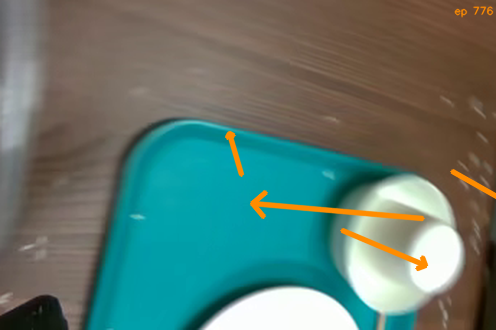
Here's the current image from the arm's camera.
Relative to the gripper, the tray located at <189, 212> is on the left.
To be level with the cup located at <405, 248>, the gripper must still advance 8.9 in.
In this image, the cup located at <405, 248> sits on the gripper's right.
